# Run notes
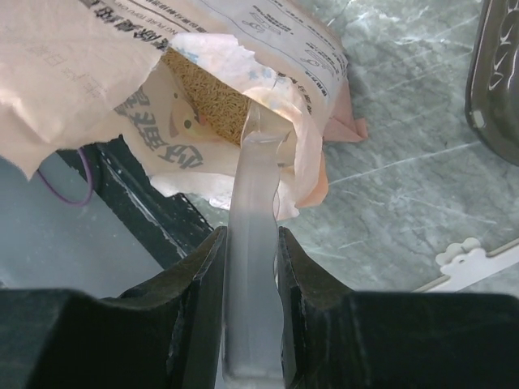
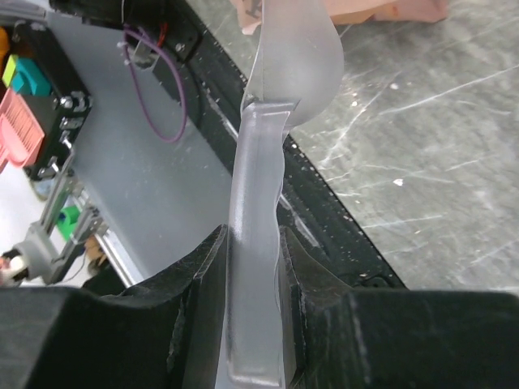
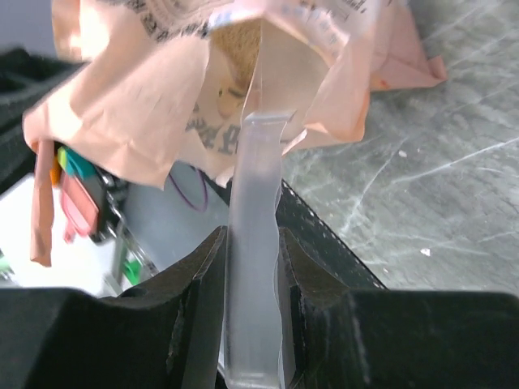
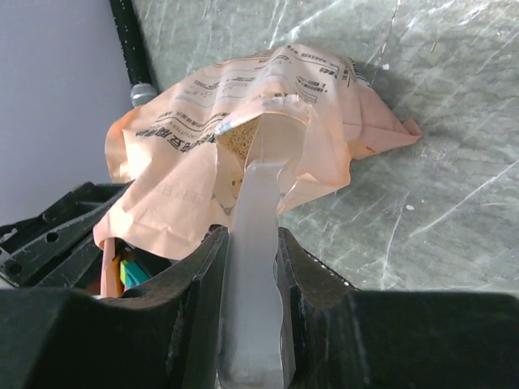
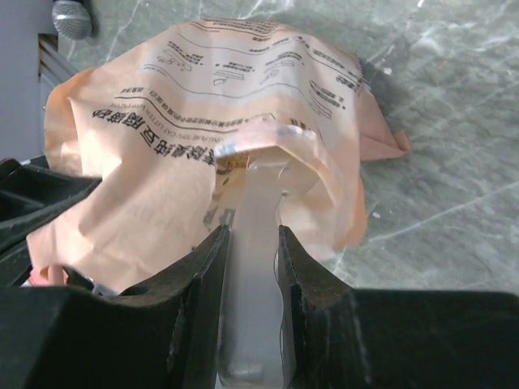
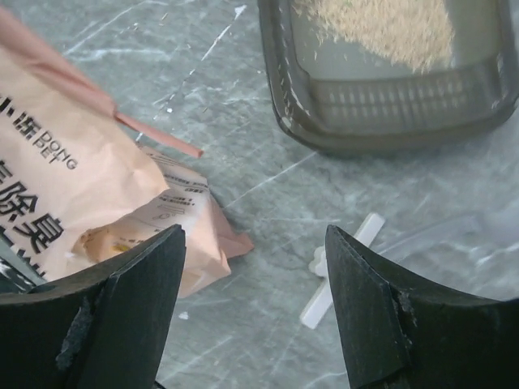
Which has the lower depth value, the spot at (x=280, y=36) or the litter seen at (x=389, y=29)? Of the spot at (x=280, y=36) and the litter seen at (x=389, y=29), the lower depth value goes to the spot at (x=280, y=36).
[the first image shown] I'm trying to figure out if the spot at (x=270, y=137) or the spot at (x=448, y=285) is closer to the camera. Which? Measured from the camera, the closer of the spot at (x=270, y=137) and the spot at (x=448, y=285) is the spot at (x=270, y=137).
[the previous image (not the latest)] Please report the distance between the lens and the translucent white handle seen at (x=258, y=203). From the lens, the translucent white handle seen at (x=258, y=203) is about 14.6 cm away.
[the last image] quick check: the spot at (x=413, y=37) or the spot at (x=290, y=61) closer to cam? Comparing the spot at (x=413, y=37) and the spot at (x=290, y=61), the smaller distance from the camera belongs to the spot at (x=290, y=61).
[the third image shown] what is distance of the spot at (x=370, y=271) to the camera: The camera's distance to the spot at (x=370, y=271) comes out to 38.5 cm.
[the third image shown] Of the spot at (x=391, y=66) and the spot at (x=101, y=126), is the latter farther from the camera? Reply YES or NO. NO
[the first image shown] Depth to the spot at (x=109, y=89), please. Along the camera's viewing axis, the spot at (x=109, y=89) is 13.2 cm out.
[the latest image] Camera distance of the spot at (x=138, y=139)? The depth of the spot at (x=138, y=139) is 38.7 cm.
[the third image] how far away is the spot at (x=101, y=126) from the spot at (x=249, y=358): The Euclidean distance from the spot at (x=249, y=358) to the spot at (x=101, y=126) measures 13.0 cm.
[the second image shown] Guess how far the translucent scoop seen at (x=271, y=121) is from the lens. The photo places the translucent scoop seen at (x=271, y=121) at a depth of 16.6 cm.
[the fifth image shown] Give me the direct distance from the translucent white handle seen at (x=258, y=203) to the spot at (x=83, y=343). As the crow flies, the translucent white handle seen at (x=258, y=203) to the spot at (x=83, y=343) is 11.2 cm.
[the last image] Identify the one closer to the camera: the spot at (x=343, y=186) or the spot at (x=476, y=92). Of the spot at (x=343, y=186) and the spot at (x=476, y=92), the one in front from the camera's view is the spot at (x=476, y=92).
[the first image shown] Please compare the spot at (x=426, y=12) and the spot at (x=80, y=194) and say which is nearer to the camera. Depth-wise, of the spot at (x=426, y=12) and the spot at (x=80, y=194), the nearer is the spot at (x=426, y=12).
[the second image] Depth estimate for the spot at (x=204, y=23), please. In camera coordinates, the spot at (x=204, y=23) has a depth of 45.7 cm.
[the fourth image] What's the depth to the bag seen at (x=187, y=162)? From the lens, the bag seen at (x=187, y=162) is about 22.4 cm away.
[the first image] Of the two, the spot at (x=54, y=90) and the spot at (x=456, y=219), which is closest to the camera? Comparing the spot at (x=54, y=90) and the spot at (x=456, y=219), the smaller distance from the camera belongs to the spot at (x=54, y=90).
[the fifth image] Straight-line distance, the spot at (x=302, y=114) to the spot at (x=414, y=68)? The distance from the spot at (x=302, y=114) to the spot at (x=414, y=68) is 16.0 cm.
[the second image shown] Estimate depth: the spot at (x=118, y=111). The spot at (x=118, y=111) has a depth from the camera of 60.8 cm.
